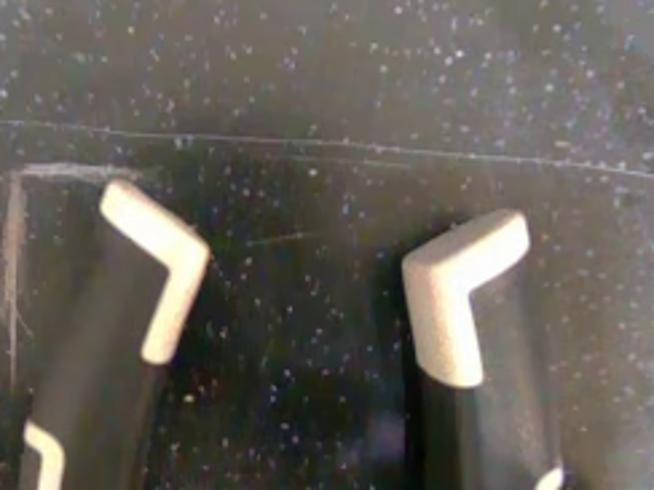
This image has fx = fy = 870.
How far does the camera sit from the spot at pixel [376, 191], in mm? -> 102 mm
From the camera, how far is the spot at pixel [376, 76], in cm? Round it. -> 10 cm
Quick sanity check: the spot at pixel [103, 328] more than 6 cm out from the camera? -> yes
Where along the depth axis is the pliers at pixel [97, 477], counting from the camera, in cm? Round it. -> 8 cm
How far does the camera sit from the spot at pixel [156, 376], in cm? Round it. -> 8 cm
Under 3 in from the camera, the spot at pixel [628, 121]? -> no
